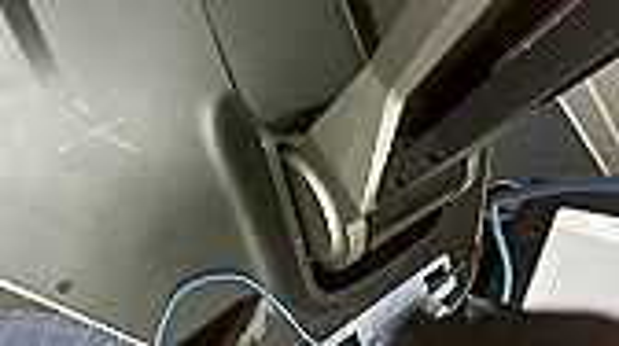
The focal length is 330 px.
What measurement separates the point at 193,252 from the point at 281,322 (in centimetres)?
11.5

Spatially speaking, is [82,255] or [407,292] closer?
[82,255]

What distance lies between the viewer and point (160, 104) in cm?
27.0

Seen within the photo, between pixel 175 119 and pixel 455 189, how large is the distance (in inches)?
10.43

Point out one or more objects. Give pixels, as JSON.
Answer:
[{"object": "blue cable", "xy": [215, 277]}]

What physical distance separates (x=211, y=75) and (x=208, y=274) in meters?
0.174

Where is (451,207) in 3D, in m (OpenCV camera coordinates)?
(0.195, 0.035, 0.441)

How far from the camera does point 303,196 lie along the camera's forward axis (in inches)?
10.83

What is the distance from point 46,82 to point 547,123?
1.452 meters

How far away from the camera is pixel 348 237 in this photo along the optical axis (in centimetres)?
25.7

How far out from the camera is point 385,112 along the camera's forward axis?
200 millimetres

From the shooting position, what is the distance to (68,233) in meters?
0.243

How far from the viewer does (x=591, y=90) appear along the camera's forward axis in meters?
1.097

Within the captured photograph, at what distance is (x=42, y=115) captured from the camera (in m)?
0.234

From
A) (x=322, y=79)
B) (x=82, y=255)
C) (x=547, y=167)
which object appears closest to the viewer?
(x=82, y=255)

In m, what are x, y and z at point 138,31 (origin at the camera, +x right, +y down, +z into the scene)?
(-0.131, -0.119, 0.259)

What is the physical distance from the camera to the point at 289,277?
0.314 m

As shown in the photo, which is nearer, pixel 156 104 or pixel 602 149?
pixel 156 104
